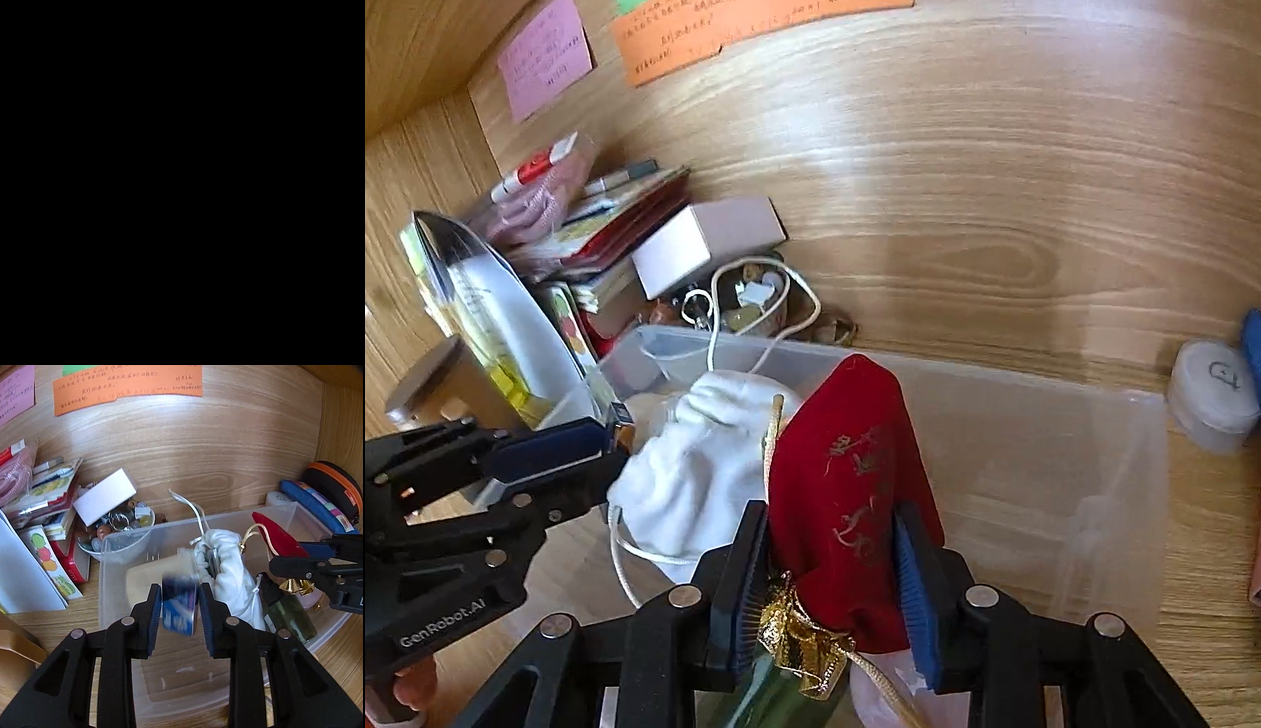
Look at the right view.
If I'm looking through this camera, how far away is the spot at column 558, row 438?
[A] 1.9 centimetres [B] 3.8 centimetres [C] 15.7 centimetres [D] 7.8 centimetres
C
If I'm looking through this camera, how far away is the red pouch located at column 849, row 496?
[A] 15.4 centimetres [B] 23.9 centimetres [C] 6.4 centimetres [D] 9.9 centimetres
D
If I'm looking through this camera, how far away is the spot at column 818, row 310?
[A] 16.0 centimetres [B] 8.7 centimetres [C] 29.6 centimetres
C
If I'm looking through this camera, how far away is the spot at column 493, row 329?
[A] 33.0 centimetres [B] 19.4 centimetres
A
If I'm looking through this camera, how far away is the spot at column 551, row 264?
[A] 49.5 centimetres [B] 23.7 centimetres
B
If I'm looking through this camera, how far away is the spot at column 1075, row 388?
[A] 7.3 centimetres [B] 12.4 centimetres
B
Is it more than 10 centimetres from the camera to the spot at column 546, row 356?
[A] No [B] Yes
B
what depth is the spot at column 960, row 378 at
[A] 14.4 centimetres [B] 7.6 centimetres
A
